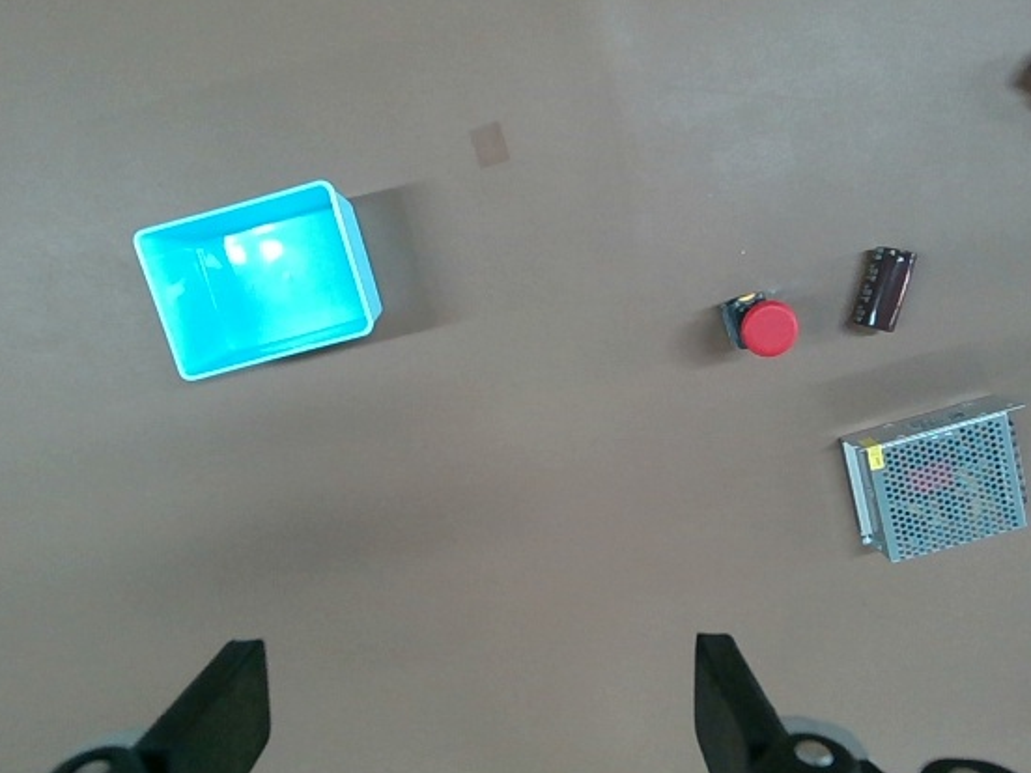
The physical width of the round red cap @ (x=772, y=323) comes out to 0.040 m.
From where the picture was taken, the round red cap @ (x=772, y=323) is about 0.497 m away.
